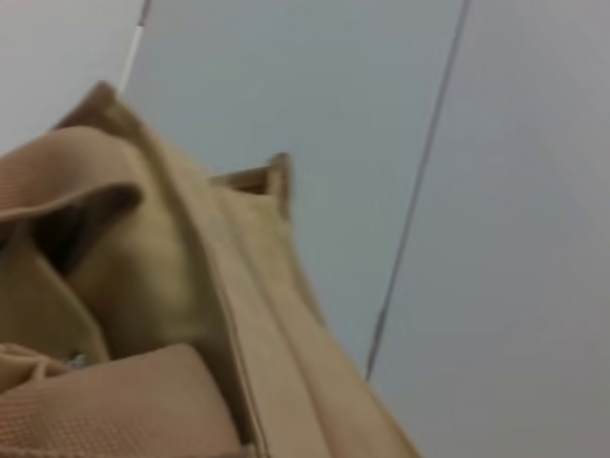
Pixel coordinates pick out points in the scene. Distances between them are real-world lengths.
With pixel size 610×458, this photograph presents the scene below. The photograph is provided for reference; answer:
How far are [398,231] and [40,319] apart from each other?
0.349m

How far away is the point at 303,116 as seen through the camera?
0.699 m

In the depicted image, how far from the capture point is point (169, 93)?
808 mm

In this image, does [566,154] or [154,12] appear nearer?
[566,154]

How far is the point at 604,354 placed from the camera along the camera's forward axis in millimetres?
518

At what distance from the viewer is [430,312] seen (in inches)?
23.11

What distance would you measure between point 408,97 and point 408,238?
4.65 inches

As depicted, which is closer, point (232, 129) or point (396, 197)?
point (396, 197)

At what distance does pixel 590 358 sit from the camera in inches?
20.52

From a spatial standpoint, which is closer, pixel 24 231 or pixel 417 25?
pixel 24 231

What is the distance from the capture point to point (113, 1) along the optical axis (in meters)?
0.841

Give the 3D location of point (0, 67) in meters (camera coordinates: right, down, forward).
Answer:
(-0.288, -0.153, 0.756)

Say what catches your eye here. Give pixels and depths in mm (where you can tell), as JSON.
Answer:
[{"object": "grey wall", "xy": [550, 175], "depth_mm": 567}, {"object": "bag", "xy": [158, 347]}]

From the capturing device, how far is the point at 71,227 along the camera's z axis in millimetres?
325

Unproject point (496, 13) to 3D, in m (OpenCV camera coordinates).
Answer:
(0.149, -0.167, 0.622)

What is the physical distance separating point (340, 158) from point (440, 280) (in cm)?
14.2

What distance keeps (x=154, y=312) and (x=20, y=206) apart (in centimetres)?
6.8

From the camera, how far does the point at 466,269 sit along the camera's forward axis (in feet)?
1.905
